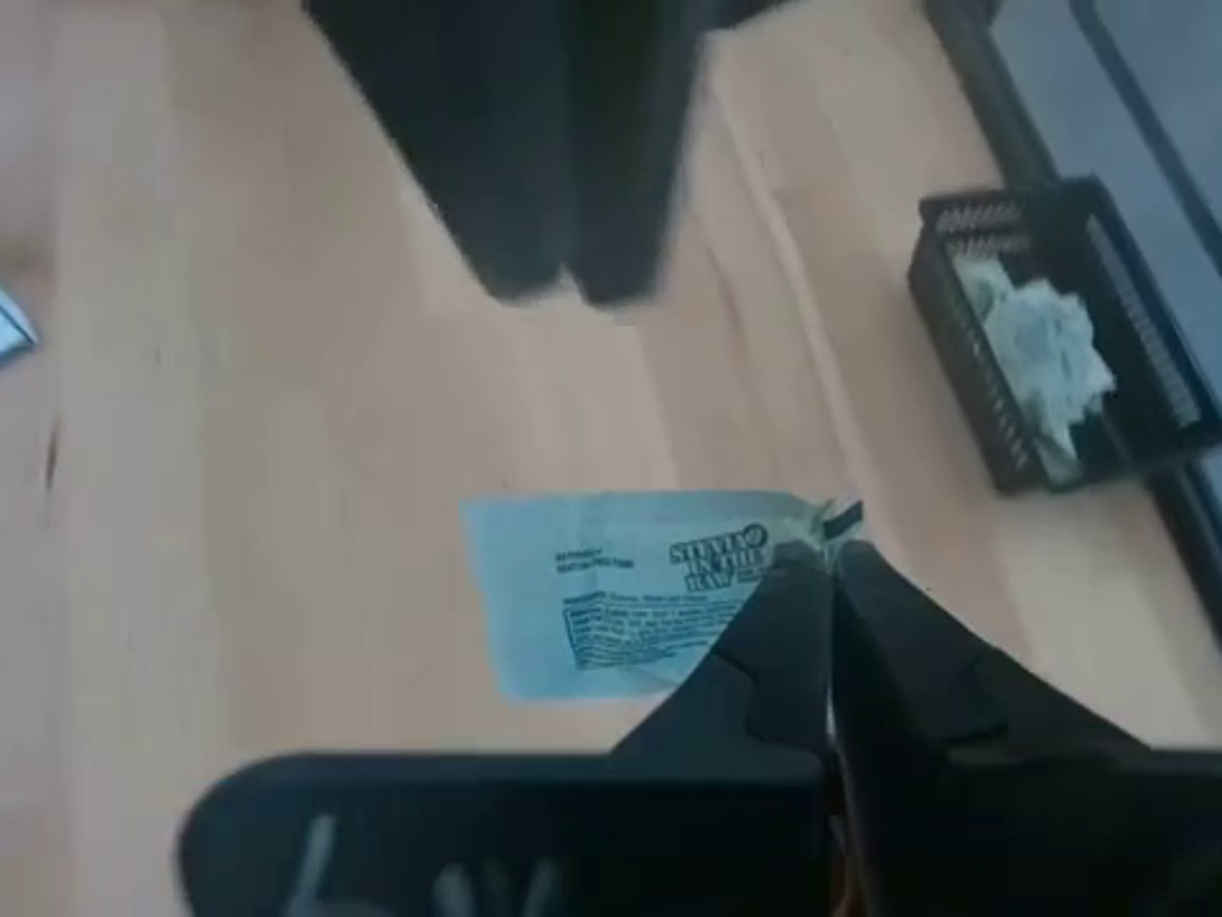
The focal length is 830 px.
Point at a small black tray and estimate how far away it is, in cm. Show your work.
Pixel: (1047, 227)
Opposite edges: (997, 193), (1123, 477)
Span in the image = √((1123 - 997)² + (477 - 193)²) = 311 px
Real span ≈ 15.4 cm
Depth = focal length × real span / span in the image = 830 × 15.4 / 311 = 41.1 cm
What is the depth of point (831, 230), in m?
0.442
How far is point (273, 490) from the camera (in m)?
0.330
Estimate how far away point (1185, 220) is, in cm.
178.3
